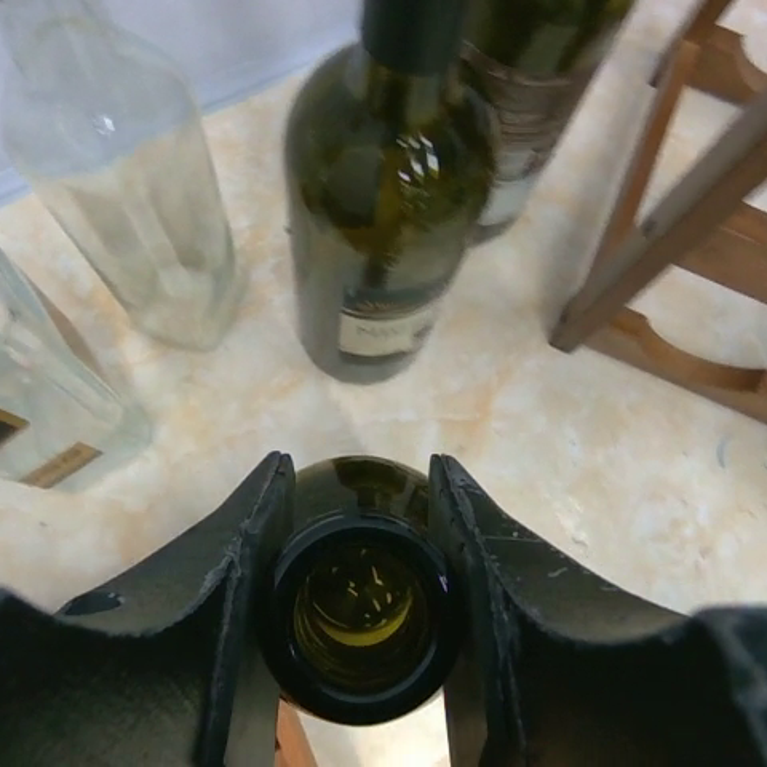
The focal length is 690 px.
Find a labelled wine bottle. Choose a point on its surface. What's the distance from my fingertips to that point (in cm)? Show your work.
Where the fingertips would meet: pixel (363, 473), depth ≈ 14.9 cm
Labelled wine bottle: pixel (363, 614), depth ≈ 10.3 cm
Forward = object depth - fingertip depth = 10.3 - 14.9 = -4.6 cm
Right of the fingertips ≈ 0.0 cm
Down from the fingertips ≈ 1.5 cm
Distance = √(forward² + right² + down²) = √((-4.6)² + 0.0² + 1.5²) = 4.8 cm
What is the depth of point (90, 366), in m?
0.29
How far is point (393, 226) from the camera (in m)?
0.22
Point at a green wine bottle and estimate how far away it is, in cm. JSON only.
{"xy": [537, 40], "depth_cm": 25.7}
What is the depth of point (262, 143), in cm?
43.5
